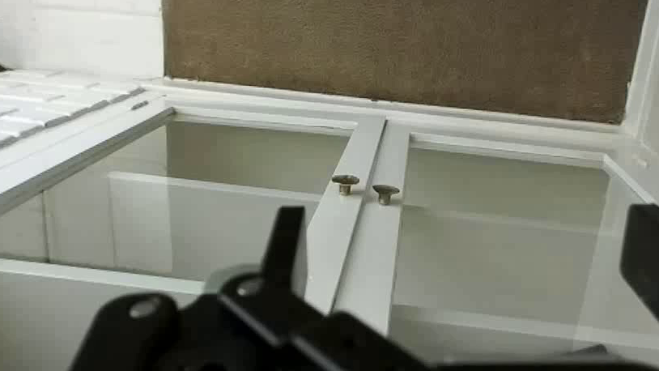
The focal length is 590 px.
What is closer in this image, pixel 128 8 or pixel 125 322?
pixel 125 322

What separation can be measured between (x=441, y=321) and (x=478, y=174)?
0.627 meters

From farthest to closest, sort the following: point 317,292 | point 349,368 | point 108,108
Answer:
point 108,108 → point 317,292 → point 349,368

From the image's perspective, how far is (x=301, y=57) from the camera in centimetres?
132.6

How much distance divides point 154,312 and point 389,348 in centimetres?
4.4

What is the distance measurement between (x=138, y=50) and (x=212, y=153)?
0.348m

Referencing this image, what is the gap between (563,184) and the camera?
1.169 metres

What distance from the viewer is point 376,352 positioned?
0.091 metres

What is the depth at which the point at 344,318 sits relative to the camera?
0.326 feet

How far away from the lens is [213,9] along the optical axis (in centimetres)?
132.1

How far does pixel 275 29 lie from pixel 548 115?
0.634 m

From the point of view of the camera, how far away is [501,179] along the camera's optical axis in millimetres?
1176

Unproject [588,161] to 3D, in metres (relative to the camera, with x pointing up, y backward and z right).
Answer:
(0.047, -1.139, 0.508)

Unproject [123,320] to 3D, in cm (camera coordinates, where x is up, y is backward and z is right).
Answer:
(-2.3, -10.7, -3.6)

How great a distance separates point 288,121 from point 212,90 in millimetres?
254

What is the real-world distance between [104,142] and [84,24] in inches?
21.93

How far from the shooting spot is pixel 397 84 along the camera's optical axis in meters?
1.312

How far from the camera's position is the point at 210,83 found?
138.3cm

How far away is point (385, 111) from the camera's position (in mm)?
1288

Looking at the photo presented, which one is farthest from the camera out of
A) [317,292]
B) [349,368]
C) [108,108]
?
[108,108]

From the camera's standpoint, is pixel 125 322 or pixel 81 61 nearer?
pixel 125 322

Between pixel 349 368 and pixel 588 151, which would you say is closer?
pixel 349 368

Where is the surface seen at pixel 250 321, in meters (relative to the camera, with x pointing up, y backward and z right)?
(-0.024, -0.107, -0.014)
